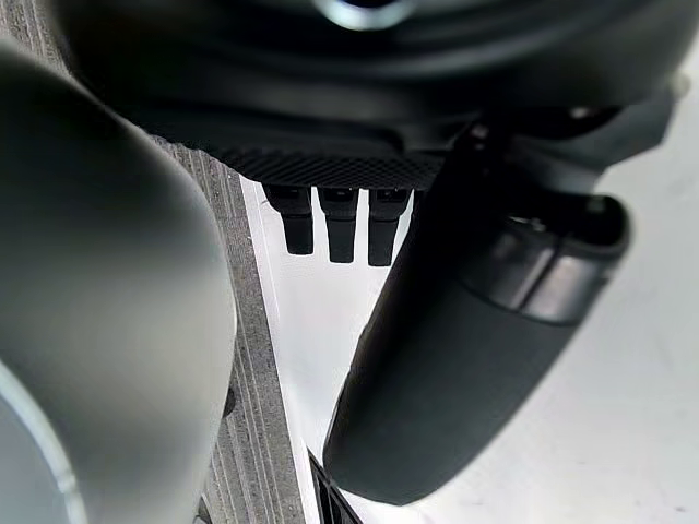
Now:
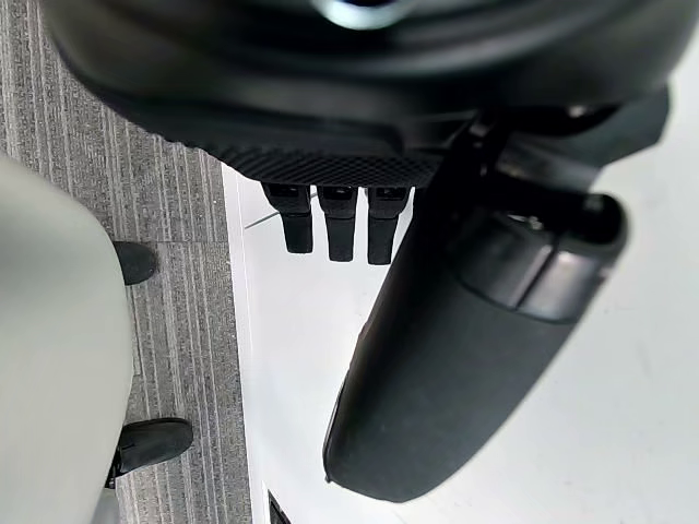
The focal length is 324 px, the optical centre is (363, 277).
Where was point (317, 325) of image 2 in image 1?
[339, 301]
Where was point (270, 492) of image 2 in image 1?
[308, 449]
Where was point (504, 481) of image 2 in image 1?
[528, 459]
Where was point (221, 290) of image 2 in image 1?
[245, 266]
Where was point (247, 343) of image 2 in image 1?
[275, 315]
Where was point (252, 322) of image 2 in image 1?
[278, 296]
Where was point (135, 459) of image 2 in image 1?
hidden
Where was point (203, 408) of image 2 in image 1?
[242, 376]
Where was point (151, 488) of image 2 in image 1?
hidden
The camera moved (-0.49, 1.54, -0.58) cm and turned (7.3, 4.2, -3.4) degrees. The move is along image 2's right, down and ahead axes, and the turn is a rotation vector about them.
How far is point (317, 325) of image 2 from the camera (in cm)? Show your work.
Match in image 1: (339, 301)
Lens distortion: small
Without the rotation = (339, 301) rotated by (-7.3, -4.2, 3.4) degrees = (312, 341)
Disparity in y = 341 - 325 = 16 px
Pixels from centre = 341 - 277 = 64 px
Depth = (focal length * move down - pixels from centre * move ahead) / disparity = (324 * 1.54 - 64 * (-0.58)) / 16 = (498.96 - (-37.12)) / 16 = 536.08 / 16 = 33.5 cm
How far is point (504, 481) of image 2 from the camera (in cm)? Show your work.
Match in image 1: (528, 459)
Lens distortion: small
Without the rotation = (528, 459) rotated by (-7.3, -4.2, 3.4) degrees = (499, 520)
Disparity in y = 520 - 481 = 39 px
Pixels from centre = 520 - 277 = 243 px
Depth = (focal length * move down - pixels from centre * move ahead) / disparity = (324 * 1.54 - 243 * (-0.58)) / 39 = (498.96 - (-140.94)) / 39 = 639.9 / 39 = 16.4 cm
